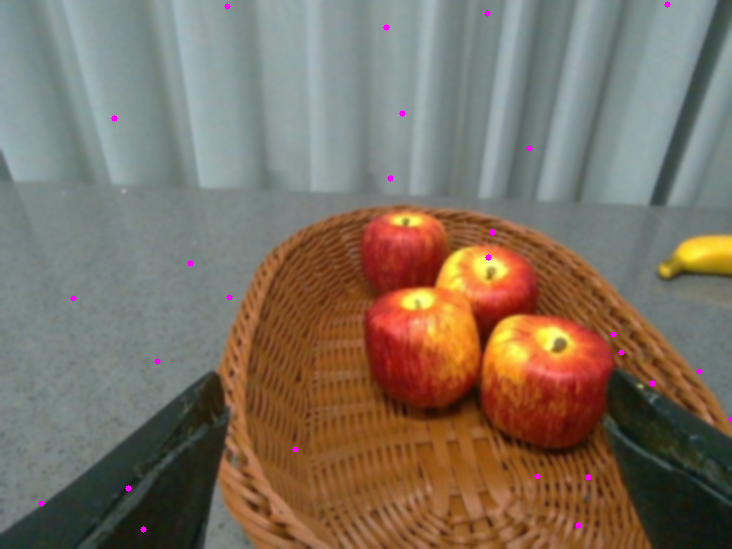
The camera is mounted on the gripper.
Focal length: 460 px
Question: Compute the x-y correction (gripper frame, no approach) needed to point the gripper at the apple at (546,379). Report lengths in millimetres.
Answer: right: 81, down: 85

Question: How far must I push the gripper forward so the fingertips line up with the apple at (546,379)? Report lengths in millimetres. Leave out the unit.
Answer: 93

